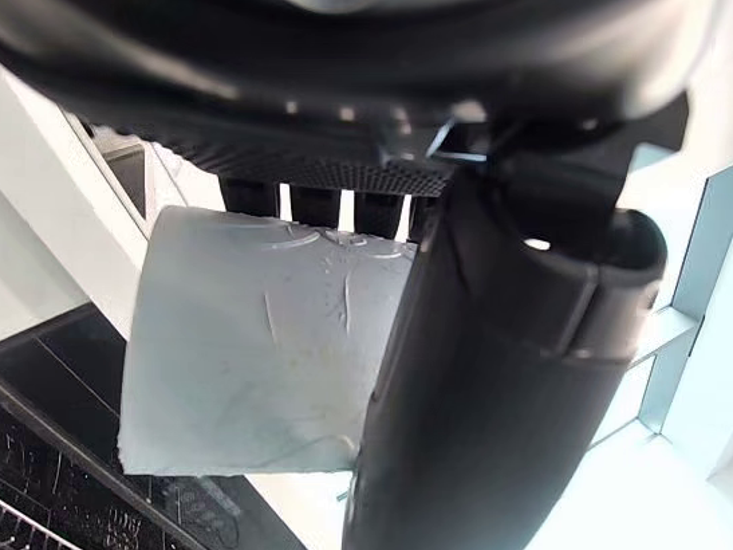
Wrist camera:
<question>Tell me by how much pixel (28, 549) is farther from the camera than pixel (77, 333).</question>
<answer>11.4 cm</answer>
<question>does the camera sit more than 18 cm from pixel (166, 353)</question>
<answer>No</answer>
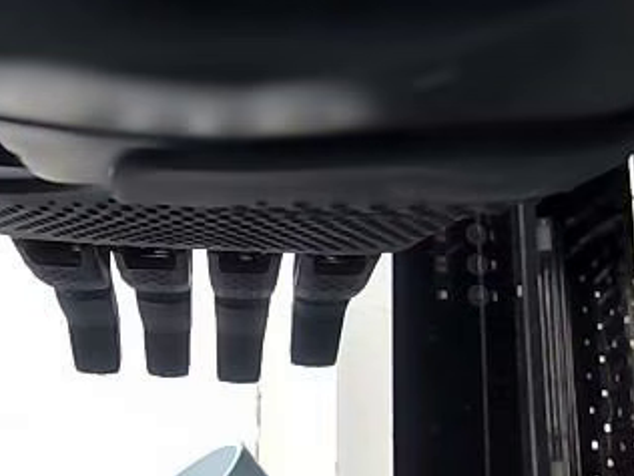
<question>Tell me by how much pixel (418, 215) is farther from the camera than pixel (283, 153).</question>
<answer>2.4 cm</answer>
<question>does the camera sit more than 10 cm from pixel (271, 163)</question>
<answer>No</answer>
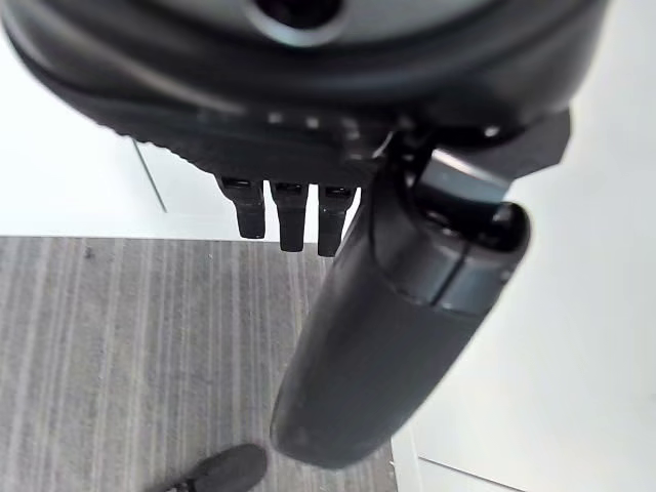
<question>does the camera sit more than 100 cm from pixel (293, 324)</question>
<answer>No</answer>
